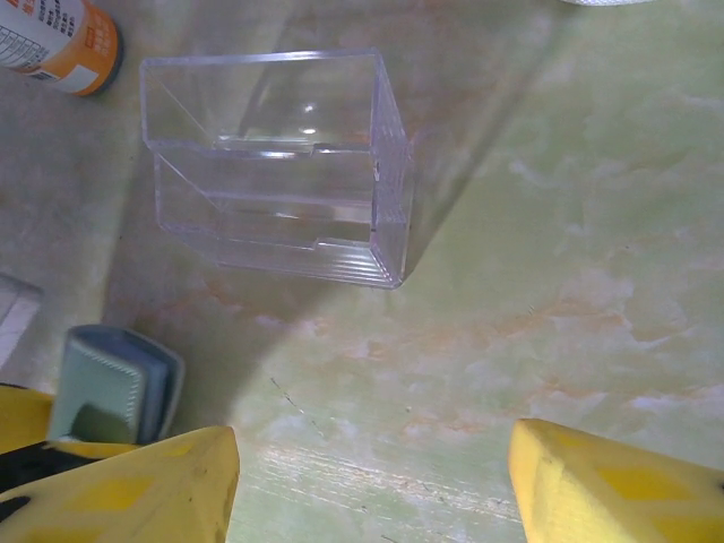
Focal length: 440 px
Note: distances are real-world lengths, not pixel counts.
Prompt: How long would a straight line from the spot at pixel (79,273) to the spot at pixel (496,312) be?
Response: 24.9cm

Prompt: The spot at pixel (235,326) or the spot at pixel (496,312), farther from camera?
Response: The spot at pixel (235,326)

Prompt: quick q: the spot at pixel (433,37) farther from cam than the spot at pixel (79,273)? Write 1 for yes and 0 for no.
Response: 0

